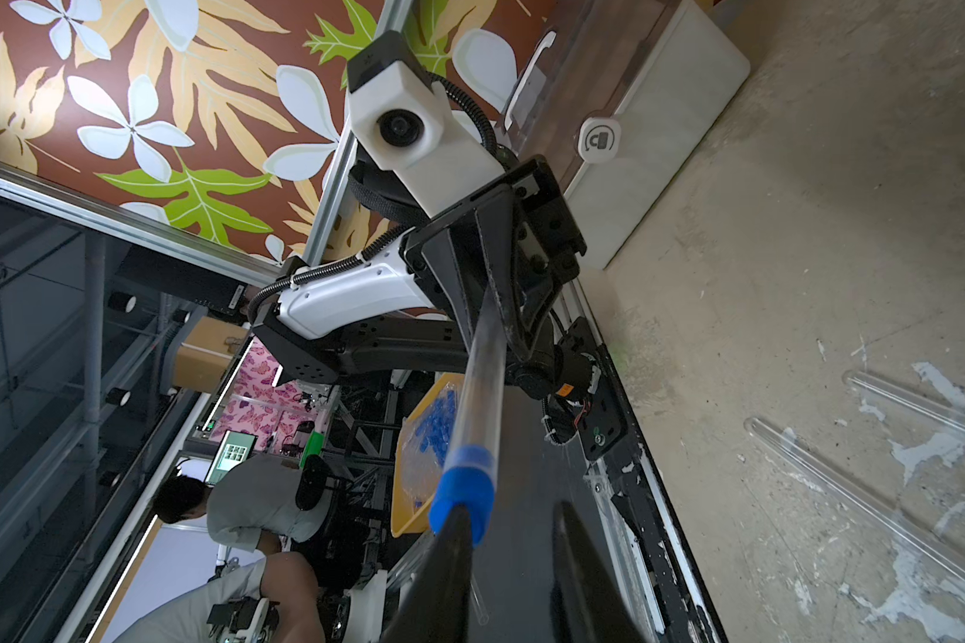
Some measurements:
Q1. Do we move right or left to line up with the test tube at (469, 478)?
A1. Left

Q2. How far must the jaws travel forward to reach the level of the test tube at (469, 478)?
A2. Approximately 0.8 centimeters

